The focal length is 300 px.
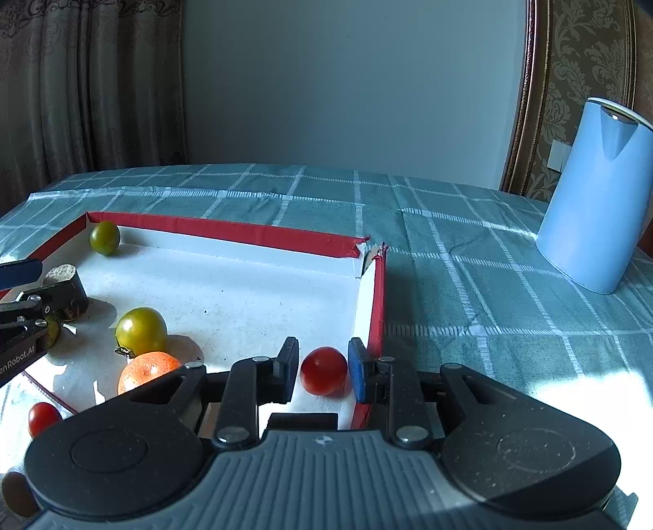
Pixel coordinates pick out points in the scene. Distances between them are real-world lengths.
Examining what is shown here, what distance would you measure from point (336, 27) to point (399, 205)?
778 millimetres

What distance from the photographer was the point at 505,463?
4.2 cm

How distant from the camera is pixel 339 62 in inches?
32.17

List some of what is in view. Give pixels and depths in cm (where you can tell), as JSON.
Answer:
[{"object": "pale blue electric kettle", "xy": [596, 196]}, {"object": "small red cherry tomato", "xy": [323, 370], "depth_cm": 13.9}]

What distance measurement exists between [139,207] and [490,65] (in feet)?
3.183

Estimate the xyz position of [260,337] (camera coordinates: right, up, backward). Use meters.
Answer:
(-0.042, -0.044, -0.198)

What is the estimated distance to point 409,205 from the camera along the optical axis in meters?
0.402

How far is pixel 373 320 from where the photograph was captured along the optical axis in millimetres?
184

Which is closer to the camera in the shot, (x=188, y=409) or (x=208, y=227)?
(x=188, y=409)

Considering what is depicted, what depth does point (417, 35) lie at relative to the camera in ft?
2.258

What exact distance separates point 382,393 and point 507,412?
4.5cm

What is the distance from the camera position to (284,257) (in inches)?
10.15

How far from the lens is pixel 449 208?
1.361 ft

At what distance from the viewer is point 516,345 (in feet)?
0.649

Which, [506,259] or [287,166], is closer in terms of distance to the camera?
[506,259]

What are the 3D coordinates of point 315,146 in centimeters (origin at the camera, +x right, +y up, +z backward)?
(-2.9, 44.0, -100.8)

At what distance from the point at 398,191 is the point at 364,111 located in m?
0.594

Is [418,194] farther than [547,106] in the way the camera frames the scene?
No
